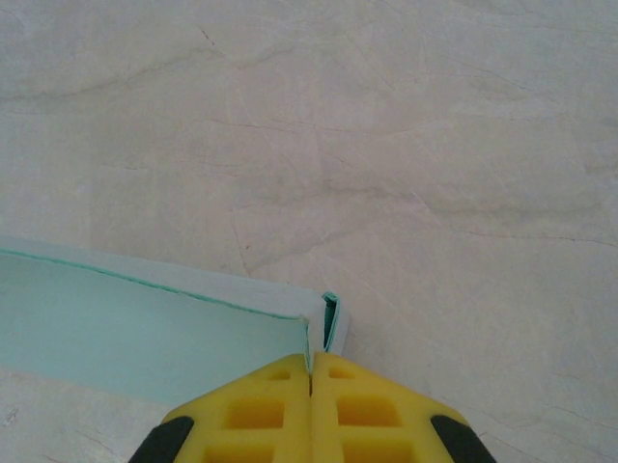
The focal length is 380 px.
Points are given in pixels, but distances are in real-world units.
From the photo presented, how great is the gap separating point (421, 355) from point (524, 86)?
17.7cm

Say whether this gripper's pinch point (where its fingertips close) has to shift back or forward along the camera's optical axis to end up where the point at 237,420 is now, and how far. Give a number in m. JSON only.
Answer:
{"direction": "back", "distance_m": 0.021}

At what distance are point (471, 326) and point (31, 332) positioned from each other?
0.26 metres

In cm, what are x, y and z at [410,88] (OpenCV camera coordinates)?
(6.9, -9.4, 24.5)

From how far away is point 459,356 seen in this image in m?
0.20

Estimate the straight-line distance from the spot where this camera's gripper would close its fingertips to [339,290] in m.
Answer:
0.12

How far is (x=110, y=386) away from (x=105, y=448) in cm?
3.2

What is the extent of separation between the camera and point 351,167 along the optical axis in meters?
0.23

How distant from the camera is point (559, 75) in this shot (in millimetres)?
233

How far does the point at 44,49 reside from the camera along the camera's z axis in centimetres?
30.1

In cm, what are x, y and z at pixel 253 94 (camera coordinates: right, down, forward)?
(-3.5, -9.6, 26.1)

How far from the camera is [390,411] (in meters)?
0.07

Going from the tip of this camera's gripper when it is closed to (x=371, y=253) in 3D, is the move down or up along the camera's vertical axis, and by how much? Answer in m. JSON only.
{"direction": "up", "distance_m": 0.023}

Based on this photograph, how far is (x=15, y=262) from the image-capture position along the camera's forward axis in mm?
245

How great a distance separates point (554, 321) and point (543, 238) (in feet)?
0.15

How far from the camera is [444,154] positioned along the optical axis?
0.23 m

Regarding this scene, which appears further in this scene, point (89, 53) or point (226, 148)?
point (89, 53)

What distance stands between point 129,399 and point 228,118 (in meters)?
0.18

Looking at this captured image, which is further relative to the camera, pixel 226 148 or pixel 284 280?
pixel 226 148

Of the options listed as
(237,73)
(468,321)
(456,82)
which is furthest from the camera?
(237,73)

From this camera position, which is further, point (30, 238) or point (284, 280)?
point (30, 238)

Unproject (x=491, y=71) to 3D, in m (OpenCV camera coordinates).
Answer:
(0.119, -0.103, 0.240)

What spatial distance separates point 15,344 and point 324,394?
0.807 ft

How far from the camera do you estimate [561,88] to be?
0.23m

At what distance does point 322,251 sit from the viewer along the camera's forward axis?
0.22m

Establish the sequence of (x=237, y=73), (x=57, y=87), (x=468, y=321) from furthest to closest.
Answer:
1. (x=57, y=87)
2. (x=237, y=73)
3. (x=468, y=321)

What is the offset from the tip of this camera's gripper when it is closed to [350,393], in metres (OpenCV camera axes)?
(0.007, -0.005, -0.021)
